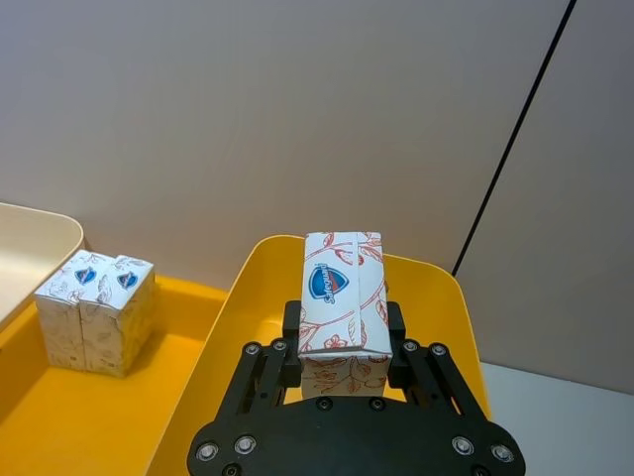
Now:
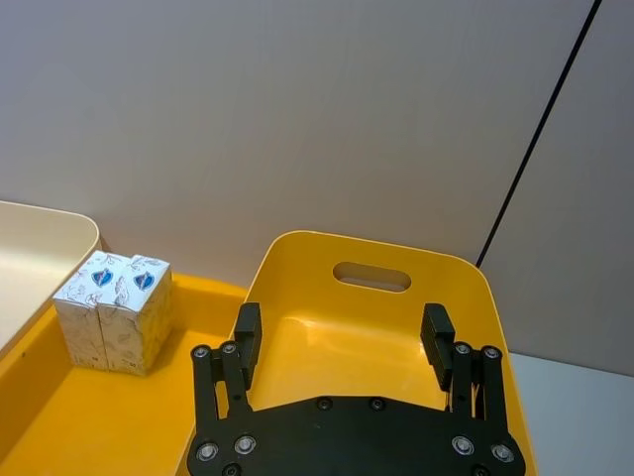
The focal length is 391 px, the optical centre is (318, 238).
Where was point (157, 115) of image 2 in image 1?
[146, 119]
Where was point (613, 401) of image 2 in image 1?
[579, 407]
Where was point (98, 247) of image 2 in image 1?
[82, 247]
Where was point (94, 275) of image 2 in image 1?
[77, 273]
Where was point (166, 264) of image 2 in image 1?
[150, 265]
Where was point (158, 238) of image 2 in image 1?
[142, 241]
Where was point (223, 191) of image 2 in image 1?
[208, 196]
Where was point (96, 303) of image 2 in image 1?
[78, 300]
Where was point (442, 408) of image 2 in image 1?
hidden
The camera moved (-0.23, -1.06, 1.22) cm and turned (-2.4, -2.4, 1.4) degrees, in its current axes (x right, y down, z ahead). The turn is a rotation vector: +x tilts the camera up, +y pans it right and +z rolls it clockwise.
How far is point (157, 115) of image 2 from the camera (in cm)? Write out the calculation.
Match in image 1: (146, 119)
Lens distortion: small
Without the rotation = (146, 119) rotated by (2.4, 2.4, -1.4) degrees = (160, 107)
Parallax in y = 107 − 115 = -8 px, too small to triangulate
Depth by eye ≈ 33.8 cm
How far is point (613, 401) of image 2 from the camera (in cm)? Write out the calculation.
Match in image 1: (579, 407)
Lens distortion: small
Without the rotation = (579, 407) rotated by (2.4, 2.4, -1.4) degrees = (603, 386)
Parallax in y = 386 − 401 = -15 px
Pixels from centre = 386 − 238 = 148 px
Depth = (focal length × move down − pixels from centre × move ahead) / parallax = (391 × (-1.06) − 148 × 1.22) / (-15) = (-414.46 − 180.56) / (-15) = -595.02 / (-15) = 39.7 cm
